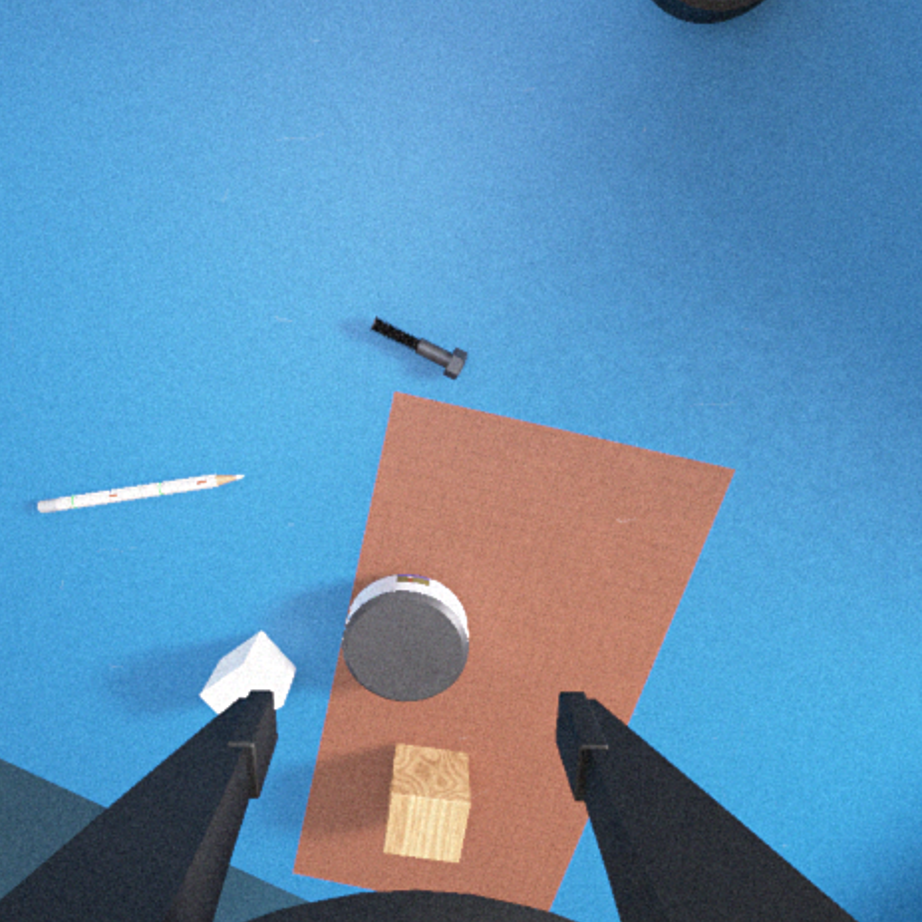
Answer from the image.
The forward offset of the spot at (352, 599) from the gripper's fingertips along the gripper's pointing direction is 28.6 centimeters.
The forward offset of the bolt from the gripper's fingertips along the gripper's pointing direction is 26.7 centimeters.
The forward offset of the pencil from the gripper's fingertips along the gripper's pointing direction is 28.1 centimeters.
